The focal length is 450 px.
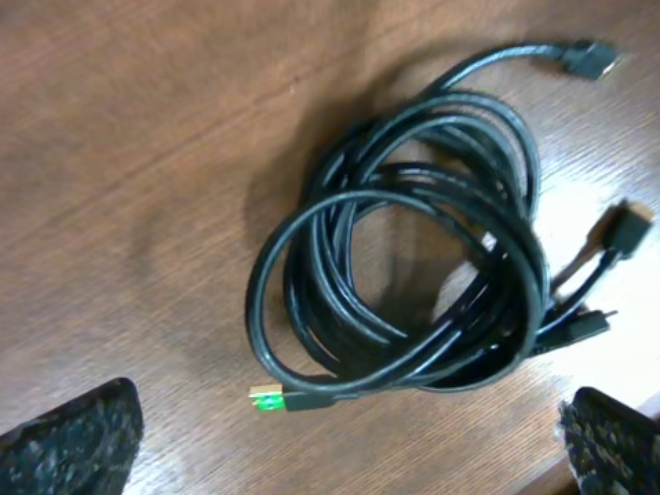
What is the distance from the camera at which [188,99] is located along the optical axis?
0.550 feet

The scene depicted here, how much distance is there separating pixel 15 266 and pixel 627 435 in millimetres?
195

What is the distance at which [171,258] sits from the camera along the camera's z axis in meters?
0.18

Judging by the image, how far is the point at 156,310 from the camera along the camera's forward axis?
182 millimetres

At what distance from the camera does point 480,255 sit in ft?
0.62

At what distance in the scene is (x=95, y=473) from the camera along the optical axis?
0.270 feet

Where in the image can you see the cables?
[403, 262]

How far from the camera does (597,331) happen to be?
192mm

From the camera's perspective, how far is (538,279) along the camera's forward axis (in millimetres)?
158

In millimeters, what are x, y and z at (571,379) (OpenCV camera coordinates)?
(125, 69, 222)

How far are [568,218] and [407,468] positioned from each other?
14.4cm

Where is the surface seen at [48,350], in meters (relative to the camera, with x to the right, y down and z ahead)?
(-0.108, 0.040, 0.179)

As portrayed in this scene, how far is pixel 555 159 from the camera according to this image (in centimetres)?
19.4

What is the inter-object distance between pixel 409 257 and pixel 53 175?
5.49 inches

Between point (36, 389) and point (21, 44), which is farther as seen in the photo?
point (36, 389)

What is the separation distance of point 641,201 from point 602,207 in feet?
0.07
